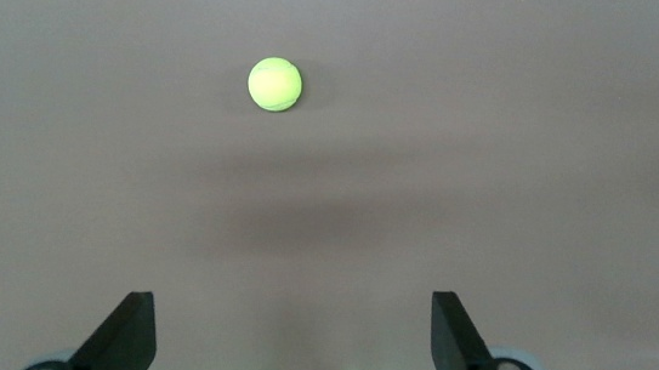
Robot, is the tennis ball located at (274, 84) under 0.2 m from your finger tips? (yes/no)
No
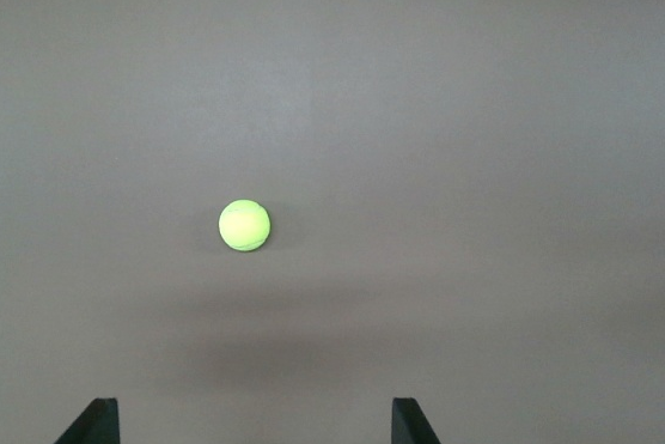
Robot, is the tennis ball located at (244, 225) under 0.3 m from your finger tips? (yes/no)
No
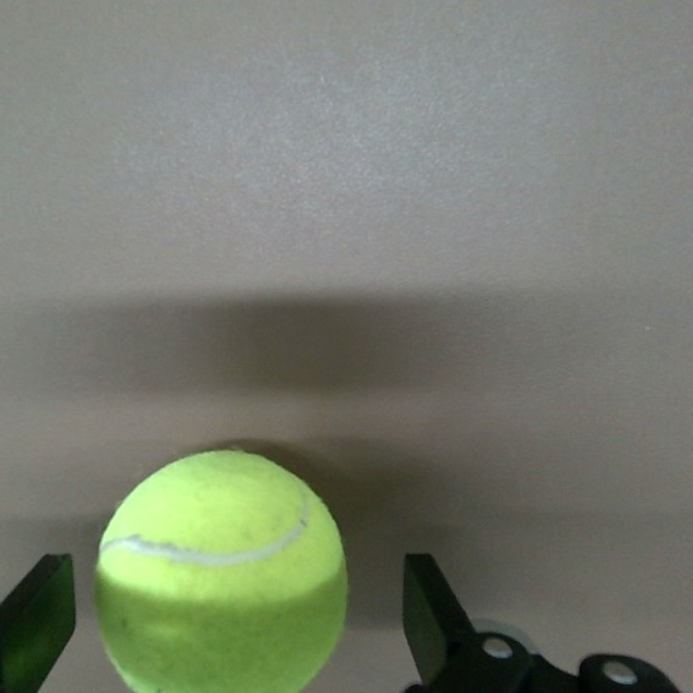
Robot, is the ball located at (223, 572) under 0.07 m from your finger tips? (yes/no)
Yes
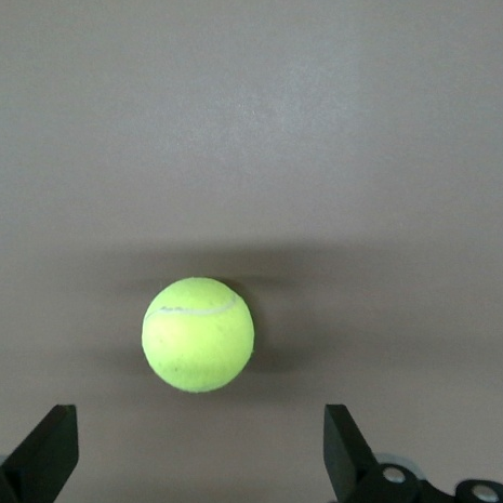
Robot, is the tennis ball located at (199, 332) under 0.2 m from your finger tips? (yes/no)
Yes
